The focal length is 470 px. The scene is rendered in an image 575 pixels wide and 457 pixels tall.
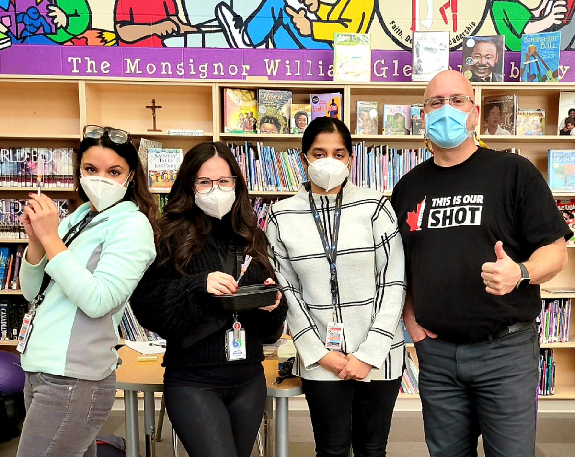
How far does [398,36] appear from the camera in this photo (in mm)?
3605

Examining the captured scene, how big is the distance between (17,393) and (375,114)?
300 centimetres

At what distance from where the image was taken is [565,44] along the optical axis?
3.58 meters

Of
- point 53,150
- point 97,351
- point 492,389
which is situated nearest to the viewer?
point 97,351

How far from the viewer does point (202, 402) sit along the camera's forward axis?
144cm

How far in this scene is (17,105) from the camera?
3566mm

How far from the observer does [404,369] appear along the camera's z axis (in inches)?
73.7

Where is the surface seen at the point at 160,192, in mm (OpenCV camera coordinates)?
(-916, -259, 3383)

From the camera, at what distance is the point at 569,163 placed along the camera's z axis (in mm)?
3400

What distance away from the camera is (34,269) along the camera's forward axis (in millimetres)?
1396

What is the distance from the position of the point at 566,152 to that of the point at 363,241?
246 centimetres

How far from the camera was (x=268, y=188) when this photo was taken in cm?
339

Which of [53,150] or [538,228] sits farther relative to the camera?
[53,150]

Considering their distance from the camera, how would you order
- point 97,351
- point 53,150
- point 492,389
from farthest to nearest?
1. point 53,150
2. point 492,389
3. point 97,351

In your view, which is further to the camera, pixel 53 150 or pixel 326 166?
pixel 53 150

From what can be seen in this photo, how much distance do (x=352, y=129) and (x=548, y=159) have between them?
4.76 feet

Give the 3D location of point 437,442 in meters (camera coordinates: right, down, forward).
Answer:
(0.54, 0.77, 1.69)

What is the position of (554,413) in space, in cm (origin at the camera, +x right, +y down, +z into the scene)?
(197, 136, 347)

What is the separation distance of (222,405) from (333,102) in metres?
2.45

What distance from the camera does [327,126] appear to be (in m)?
1.86

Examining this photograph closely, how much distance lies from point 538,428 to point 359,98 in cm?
267

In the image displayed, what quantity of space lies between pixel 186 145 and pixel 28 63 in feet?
4.22
